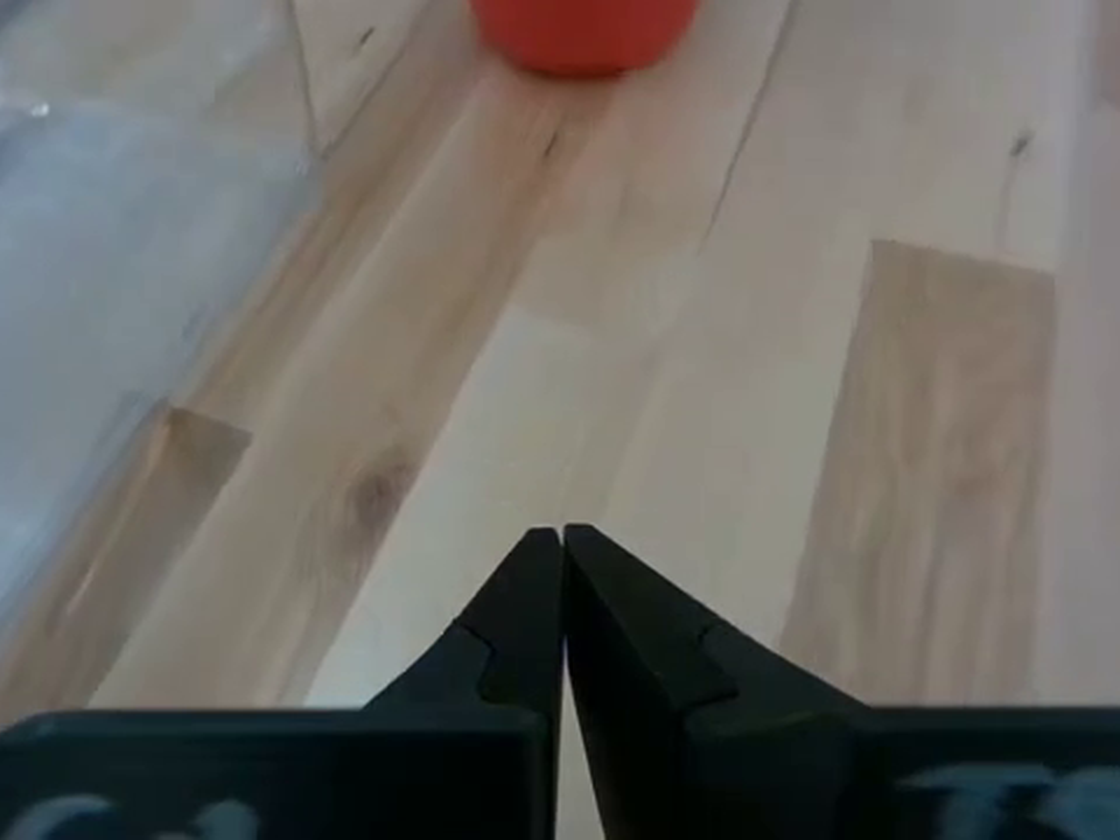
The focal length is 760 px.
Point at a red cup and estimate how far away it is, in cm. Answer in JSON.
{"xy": [565, 36], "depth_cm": 22.8}
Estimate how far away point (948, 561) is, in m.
0.158
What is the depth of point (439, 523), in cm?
17.1
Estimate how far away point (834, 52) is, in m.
0.243
